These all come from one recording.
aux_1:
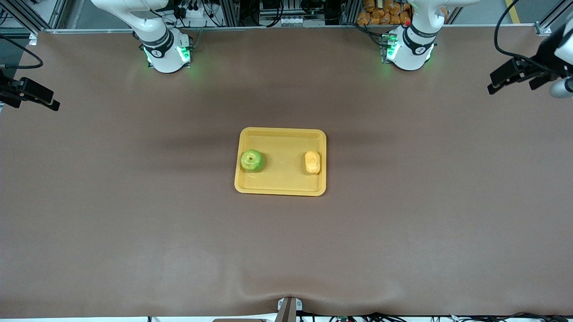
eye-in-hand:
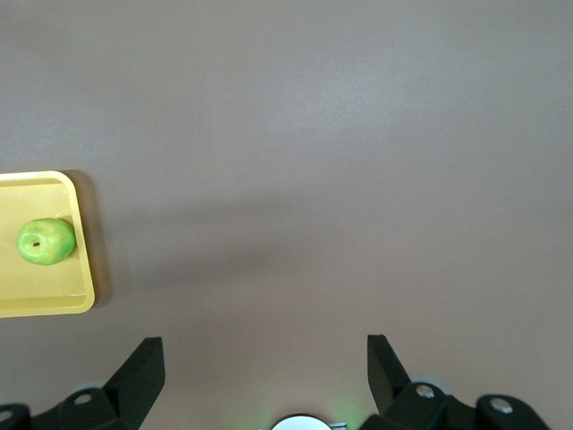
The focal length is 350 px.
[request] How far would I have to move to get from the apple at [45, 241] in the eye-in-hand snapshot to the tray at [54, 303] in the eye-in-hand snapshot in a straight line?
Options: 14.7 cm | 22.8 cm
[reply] 14.7 cm
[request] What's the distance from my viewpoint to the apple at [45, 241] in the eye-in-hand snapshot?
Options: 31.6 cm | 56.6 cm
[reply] 56.6 cm
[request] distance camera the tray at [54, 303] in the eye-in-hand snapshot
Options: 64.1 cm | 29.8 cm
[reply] 64.1 cm
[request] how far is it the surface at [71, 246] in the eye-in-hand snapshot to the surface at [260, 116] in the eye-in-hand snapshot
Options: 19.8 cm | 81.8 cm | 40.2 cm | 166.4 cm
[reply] 40.2 cm
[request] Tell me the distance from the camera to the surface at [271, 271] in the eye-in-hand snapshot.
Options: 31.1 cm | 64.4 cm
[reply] 64.4 cm
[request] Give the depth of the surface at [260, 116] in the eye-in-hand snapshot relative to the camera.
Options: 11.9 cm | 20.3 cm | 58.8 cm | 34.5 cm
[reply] 58.8 cm
